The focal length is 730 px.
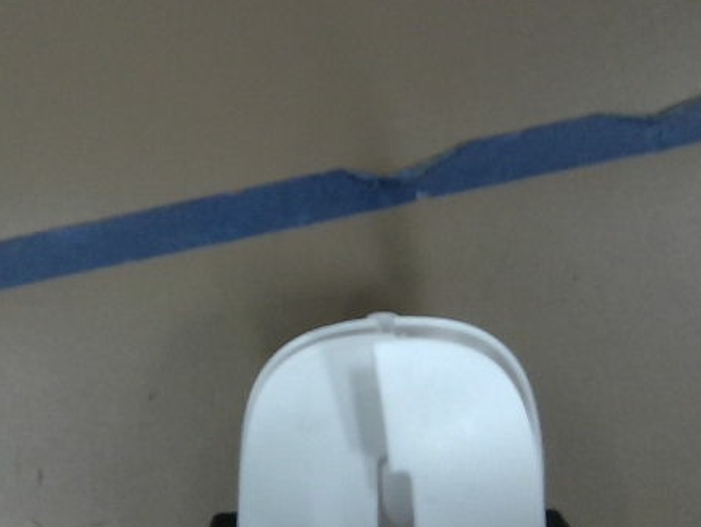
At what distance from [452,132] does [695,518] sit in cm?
11.4

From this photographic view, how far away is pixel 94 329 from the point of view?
0.167 metres

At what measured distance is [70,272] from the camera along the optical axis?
16.4 cm

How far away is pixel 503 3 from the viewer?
16.1 cm

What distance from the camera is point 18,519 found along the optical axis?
172 millimetres

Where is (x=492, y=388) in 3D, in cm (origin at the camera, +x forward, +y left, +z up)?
(14.2, -2.7, -2.4)

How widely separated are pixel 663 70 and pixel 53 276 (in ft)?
0.474

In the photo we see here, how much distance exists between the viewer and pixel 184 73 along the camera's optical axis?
6.28 inches

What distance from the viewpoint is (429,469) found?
0.461 feet

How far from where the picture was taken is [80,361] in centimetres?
16.8

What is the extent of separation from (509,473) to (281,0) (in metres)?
0.109

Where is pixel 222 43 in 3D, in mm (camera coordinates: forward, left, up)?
(159, 28, 48)

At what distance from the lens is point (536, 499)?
0.141 m

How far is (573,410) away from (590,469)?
0.016m

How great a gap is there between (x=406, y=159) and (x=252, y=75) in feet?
0.126

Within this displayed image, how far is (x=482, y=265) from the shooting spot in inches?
6.67

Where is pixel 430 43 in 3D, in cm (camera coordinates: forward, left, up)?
(16.1, -1.7, 4.8)

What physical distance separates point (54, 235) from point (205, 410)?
0.053 meters
